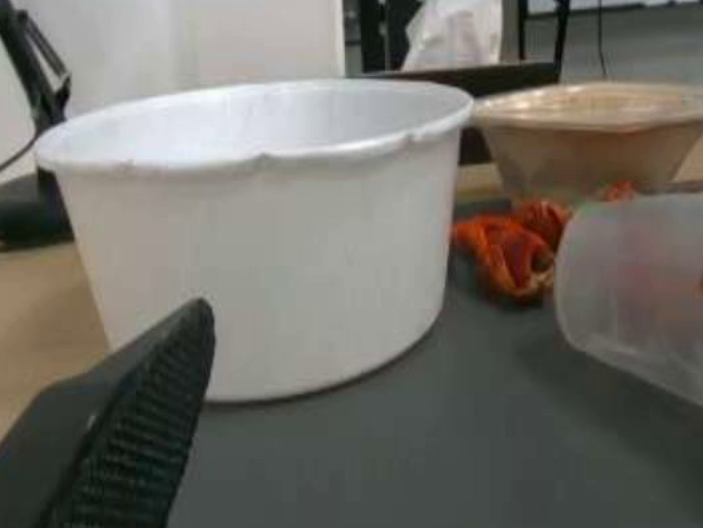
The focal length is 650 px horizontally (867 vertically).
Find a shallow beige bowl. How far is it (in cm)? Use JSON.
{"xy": [560, 142], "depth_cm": 45.7}
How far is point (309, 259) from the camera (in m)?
0.280
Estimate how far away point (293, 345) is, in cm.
29.2
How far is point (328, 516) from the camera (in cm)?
23.7
